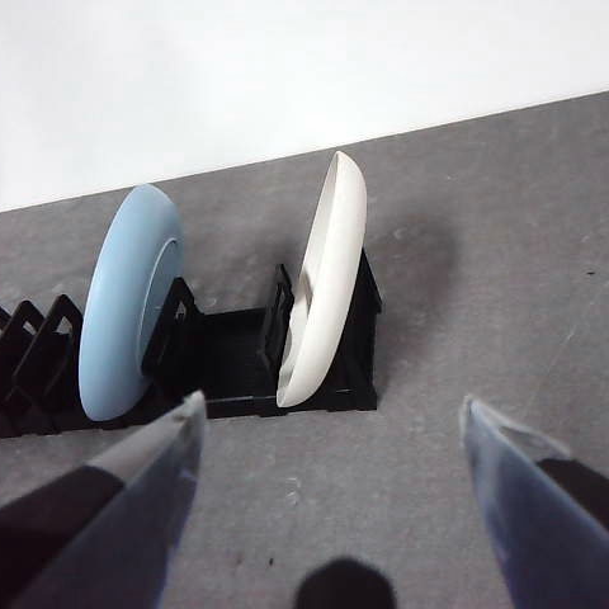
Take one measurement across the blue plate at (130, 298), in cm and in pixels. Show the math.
Actual size: about 18.6 cm
Edge pixels: (92, 420), (161, 191)
Size in pixels = sqrt((161 - 92)^2 + (420 - 191)^2) = 239 px
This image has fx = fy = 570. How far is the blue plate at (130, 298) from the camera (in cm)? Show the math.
Depth = focal length * actual size / size in pixels = 570 * 18.6 / 239 = 44.4 cm
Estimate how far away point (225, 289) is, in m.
0.623
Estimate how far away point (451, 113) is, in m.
0.716
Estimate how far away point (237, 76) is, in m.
0.708
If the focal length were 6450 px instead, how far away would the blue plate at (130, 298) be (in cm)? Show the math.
Depth = focal length * actual size / size in pixels = 6450 * 18.6 / 239 = 502.0 cm
